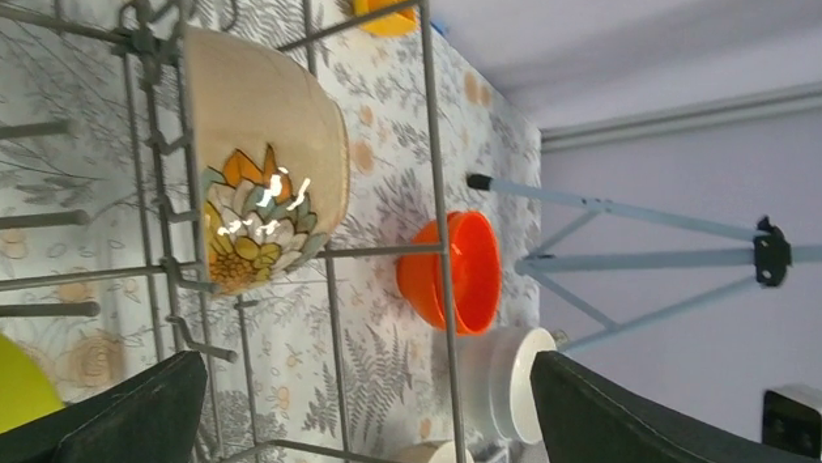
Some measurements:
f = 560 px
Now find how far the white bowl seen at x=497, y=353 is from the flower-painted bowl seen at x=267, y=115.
39.7 centimeters

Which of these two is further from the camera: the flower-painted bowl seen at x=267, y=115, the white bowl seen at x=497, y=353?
The white bowl

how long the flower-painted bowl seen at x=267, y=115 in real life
8.8 centimeters

